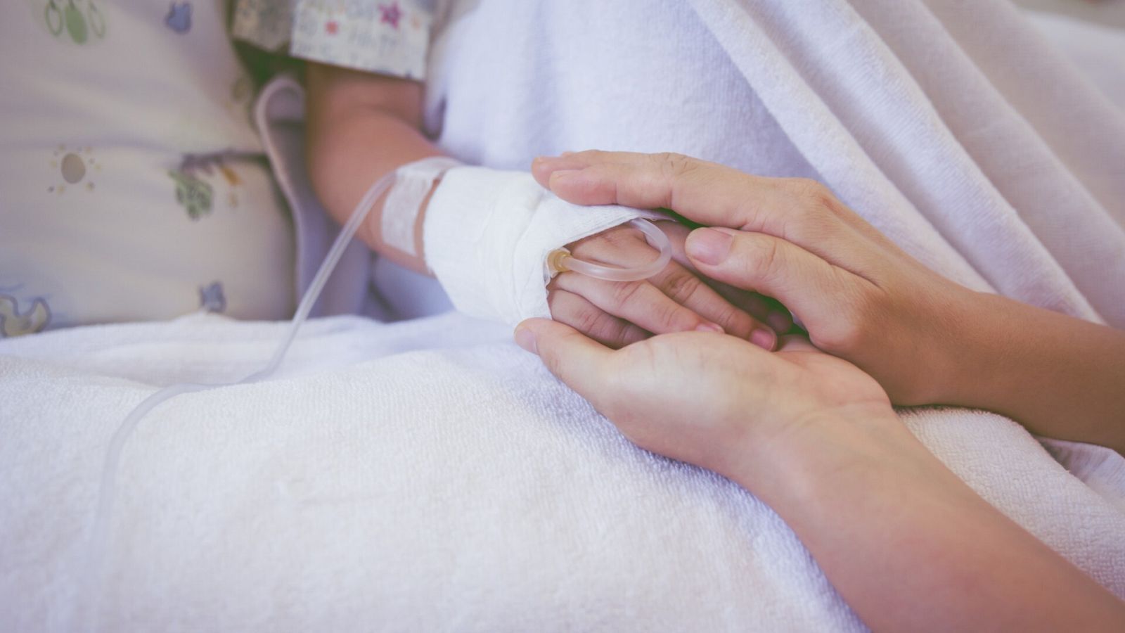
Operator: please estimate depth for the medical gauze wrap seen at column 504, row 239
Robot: 9.4 inches
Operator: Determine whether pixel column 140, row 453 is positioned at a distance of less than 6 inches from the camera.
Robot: no
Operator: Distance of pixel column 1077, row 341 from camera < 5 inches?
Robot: no
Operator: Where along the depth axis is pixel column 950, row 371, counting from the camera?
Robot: 9.2 inches
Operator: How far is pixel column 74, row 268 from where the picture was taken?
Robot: 10.7 inches
